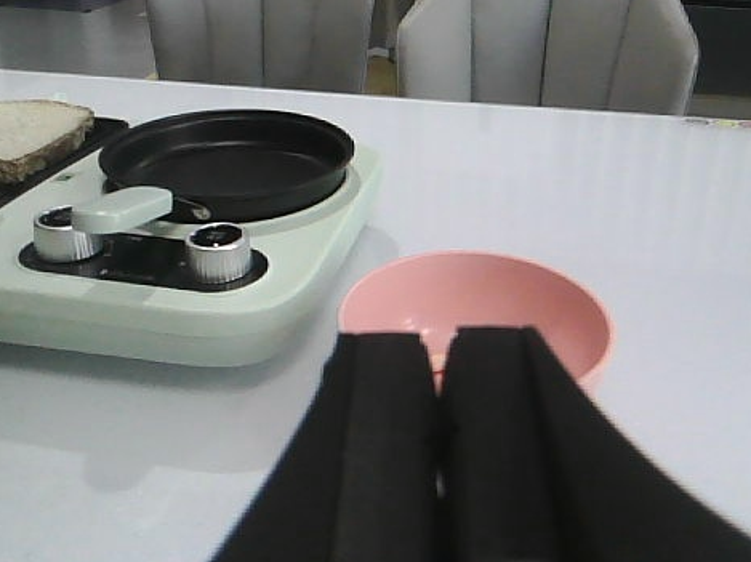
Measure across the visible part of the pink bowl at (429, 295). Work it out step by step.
Actual size ≈ 13.1 cm
Edges: (342, 306), (610, 323)
Apparent size = √((610 - 342)² + (323 - 306)²) = 269 px
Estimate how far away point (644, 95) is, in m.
1.236
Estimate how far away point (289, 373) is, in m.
0.428
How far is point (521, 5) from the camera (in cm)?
133.5
